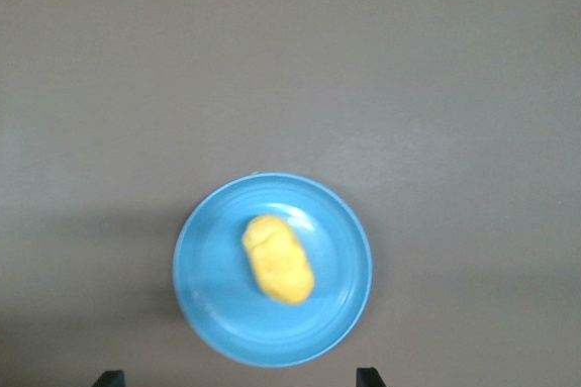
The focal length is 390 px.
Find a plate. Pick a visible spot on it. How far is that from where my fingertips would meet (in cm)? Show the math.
Where the fingertips would meet: at (241, 376), depth ≈ 16.4 cm
Plate: at (250, 327), depth ≈ 41.1 cm
Forward = object depth − fingertip depth = 41.1 − 16.4 = 24.7 cm
Right of the fingertips ≈ -0.7 cm
Down from the fingertips ≈ 3.9 cm
Total distance = √(forward² + right² + down²) = √(24.7² + (-0.7)² + 3.9²) = 25.0 cm
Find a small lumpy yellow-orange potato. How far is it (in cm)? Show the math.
Location: (281, 268)
Edges: (261, 216), (294, 304)
Apparent size = √((294 − 261)² + (304 − 216)²) = 94 px
Physical size ≈ 8.8 cm
Depth = focal length × physical size / apparent size = 390 × 8.8 / 94 = 36.5 cm
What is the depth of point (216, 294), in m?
0.41
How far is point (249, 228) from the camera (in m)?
0.37
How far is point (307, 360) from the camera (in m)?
0.40
